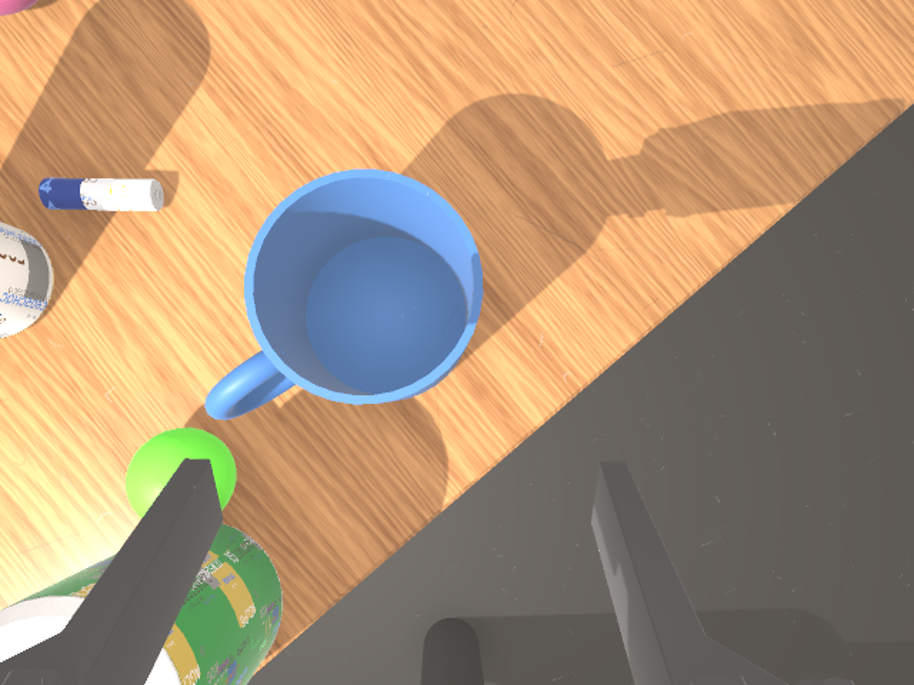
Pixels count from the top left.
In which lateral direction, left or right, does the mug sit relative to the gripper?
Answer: Hmm, left.
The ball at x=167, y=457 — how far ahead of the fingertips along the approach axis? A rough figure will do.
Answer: Roughly 93 millimeters.
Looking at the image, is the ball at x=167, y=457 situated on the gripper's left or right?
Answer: Pretty sure it's left.
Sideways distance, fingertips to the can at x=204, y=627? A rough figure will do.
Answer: It's 71 millimeters to the left.
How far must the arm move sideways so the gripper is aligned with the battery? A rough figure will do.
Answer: 150 millimeters to the left or so.
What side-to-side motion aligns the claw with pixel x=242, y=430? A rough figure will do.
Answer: 89 millimeters to the left to line up with pixel x=242, y=430.
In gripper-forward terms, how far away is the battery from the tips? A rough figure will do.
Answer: About 176 millimeters, forward only.
